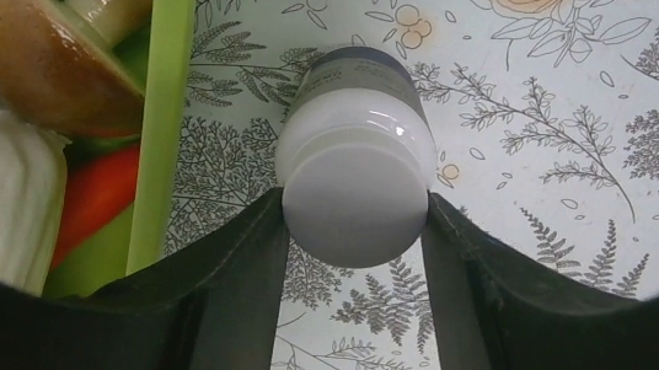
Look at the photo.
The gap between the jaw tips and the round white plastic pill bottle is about 3.2 centimetres.
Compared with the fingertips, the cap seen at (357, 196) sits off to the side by 0.1 centimetres to the right.
